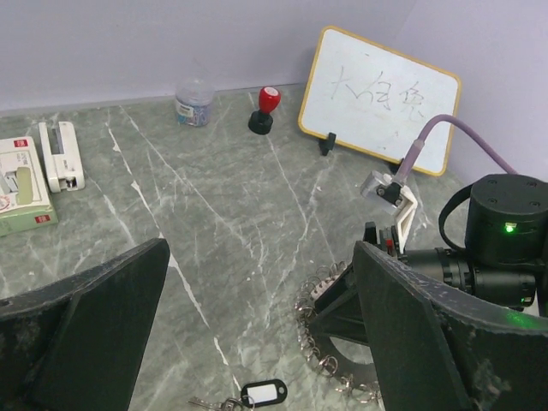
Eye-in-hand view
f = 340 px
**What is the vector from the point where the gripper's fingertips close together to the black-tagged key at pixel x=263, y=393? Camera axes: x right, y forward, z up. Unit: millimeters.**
(-11, 179, -164)

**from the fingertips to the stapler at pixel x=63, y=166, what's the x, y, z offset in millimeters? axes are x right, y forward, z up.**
(-246, 239, 67)

